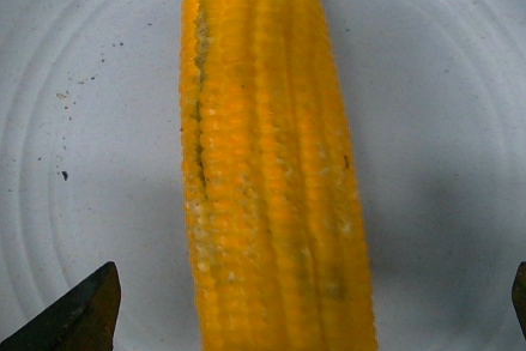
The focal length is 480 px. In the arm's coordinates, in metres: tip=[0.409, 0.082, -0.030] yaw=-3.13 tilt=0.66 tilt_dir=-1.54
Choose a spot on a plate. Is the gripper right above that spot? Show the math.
Plate: pixel (491, 96)
Where the gripper would land: (300, 269)
Gap right in the picture ≈ 0.069 m
Gap up in the picture ≈ 0.056 m
Picture right, in the arm's axes = (cos(yaw), sin(yaw)) = (cos(-3.13), sin(-3.13)) = (-1.000, -0.012)
Picture up, in the arm's axes = (-sin(yaw), cos(yaw)) = (0.012, -1.000)
Move = gap right × picture right + gap up × picture up = 0.069 × (-1.000, -0.012) + 0.056 × (0.012, -1.000) = (-0.068, -0.057) m
New position = tip + move = (0.409, 0.082) + (-0.068, -0.057) = (0.341, 0.025) m
Distance to move = √((-0.068)² + (-0.057)²) = 0.089 m
Lined up (within 0.02 m)? 0.089 ≥ 0.02, so no
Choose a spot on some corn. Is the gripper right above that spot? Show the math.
Corn: pixel (279, 258)
Where the gripper would land: (300, 269)
Gap right in the picture ≈ -0.005 m
Gap up in the picture ≈ 0.002 m
Picture right, in the arm's axes = (cos(yaw), sin(yaw)) = (cos(-3.13), sin(-3.13)) = (-1.000, -0.012)
Picture up, in the arm's axes = (-sin(yaw), cos(yaw)) = (0.012, -1.000)
Move = gap right × picture right + gap up × picture up = -0.005 × (-1.000, -0.012) + 0.002 × (0.012, -1.000) = (0.005, -0.002) m
New position = tip + move = (0.409, 0.082) + (0.005, -0.002) = (0.414, 0.080) m
Distance to move = √(0.005² + (-0.002)²) = 0.005 m
Lined up (within 0.02 m)? 0.005 < 0.02, so yes
